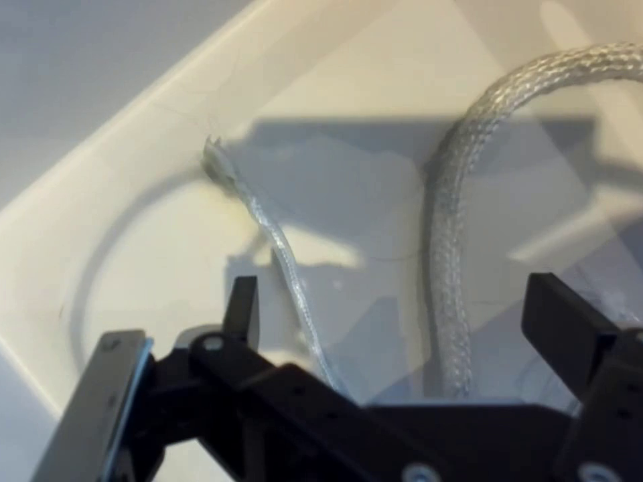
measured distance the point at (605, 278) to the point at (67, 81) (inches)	9.6
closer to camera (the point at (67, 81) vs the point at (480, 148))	point at (67, 81)
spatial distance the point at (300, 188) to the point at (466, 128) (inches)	3.1
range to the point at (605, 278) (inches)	8.9
